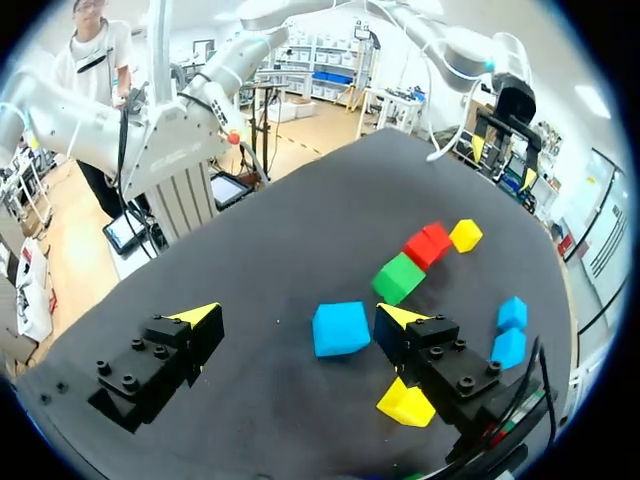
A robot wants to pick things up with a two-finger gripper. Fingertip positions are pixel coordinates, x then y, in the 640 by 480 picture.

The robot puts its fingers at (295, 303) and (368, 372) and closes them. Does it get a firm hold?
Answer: Yes

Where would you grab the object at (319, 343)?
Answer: [[333, 297], [345, 376]]

